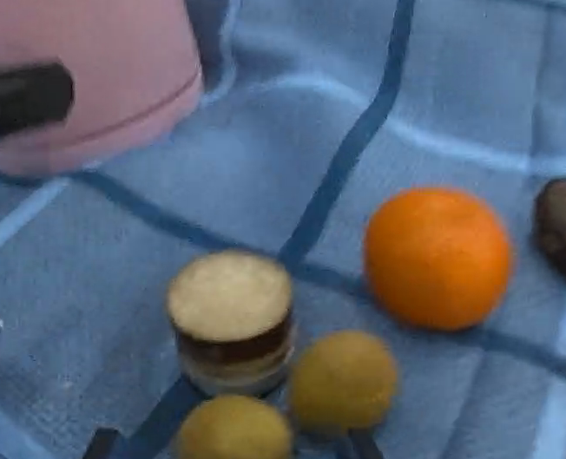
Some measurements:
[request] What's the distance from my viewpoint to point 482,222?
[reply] Approximately 15.1cm.
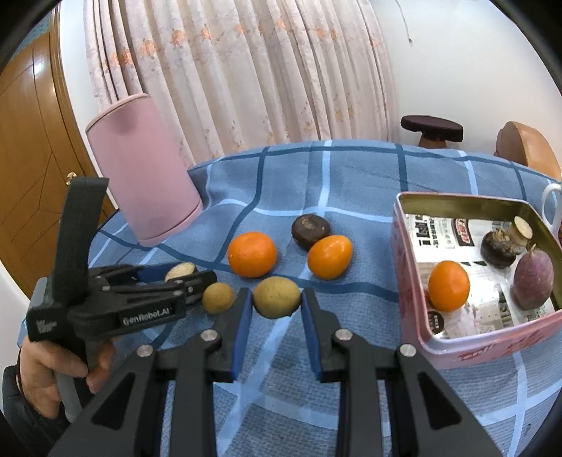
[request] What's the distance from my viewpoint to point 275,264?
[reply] Approximately 21.4cm.
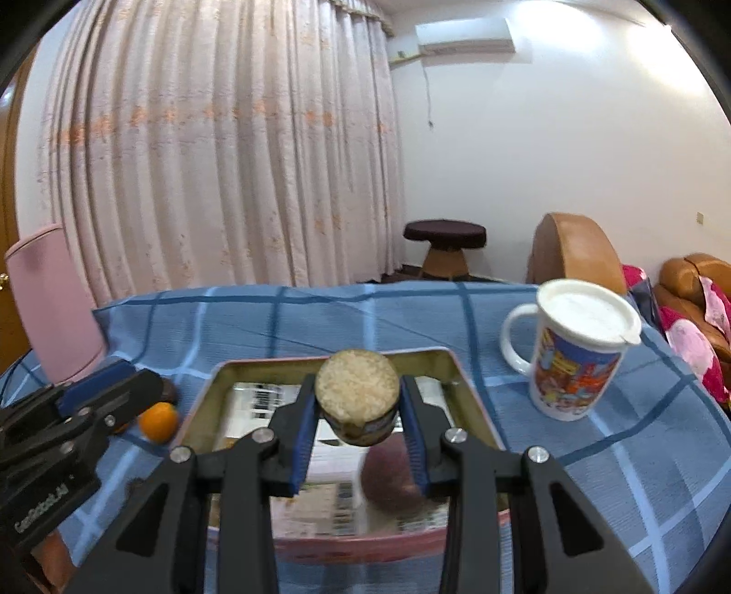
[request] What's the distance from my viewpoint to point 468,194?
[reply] Approximately 209.9cm.
